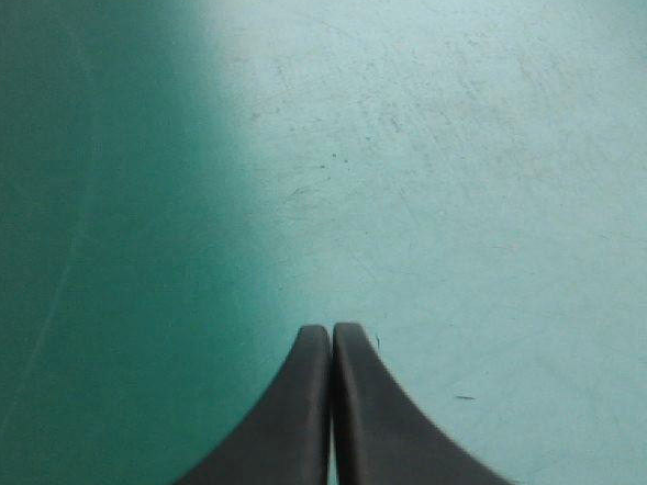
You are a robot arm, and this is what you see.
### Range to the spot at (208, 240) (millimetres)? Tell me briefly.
Depth: 323 mm.

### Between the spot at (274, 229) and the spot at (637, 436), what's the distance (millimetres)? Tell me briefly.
Straight line: 211 mm.

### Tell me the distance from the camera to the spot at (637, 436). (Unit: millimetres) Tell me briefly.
About 254 mm from the camera.

